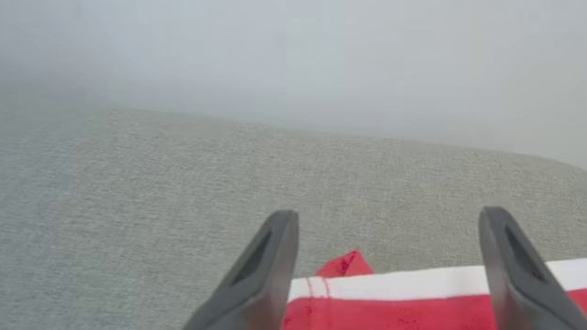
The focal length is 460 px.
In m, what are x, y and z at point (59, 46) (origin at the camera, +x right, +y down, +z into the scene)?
(-0.208, -0.106, 0.487)

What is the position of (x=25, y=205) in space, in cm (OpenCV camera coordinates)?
(-13.7, 2.2, 27.4)

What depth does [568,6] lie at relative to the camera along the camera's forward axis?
0.34 meters

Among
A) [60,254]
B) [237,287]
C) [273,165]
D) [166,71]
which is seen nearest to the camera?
[237,287]

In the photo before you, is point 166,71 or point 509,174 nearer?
point 509,174

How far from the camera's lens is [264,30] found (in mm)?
424

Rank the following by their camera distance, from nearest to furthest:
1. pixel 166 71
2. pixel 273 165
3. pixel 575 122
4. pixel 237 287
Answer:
pixel 237 287
pixel 273 165
pixel 575 122
pixel 166 71

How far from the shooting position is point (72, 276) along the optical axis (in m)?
0.24

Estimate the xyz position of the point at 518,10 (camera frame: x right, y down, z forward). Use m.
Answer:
(0.182, -0.129, 0.354)

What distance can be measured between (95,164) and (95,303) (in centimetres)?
10.3

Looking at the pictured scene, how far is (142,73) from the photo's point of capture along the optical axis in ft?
1.59

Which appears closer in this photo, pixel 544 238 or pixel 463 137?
pixel 544 238

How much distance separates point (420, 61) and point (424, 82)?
20mm

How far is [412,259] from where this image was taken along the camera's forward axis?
23.7 cm

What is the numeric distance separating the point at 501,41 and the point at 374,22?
0.361 feet

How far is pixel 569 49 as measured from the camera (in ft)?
1.18

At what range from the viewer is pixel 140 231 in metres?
0.26

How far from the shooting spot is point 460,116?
0.43 meters

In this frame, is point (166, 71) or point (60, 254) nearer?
point (60, 254)

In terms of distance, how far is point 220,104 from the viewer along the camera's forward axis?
0.48 meters

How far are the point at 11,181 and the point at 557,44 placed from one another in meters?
0.40

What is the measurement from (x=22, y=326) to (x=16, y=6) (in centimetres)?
34.9

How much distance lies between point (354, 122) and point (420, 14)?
12.3 cm
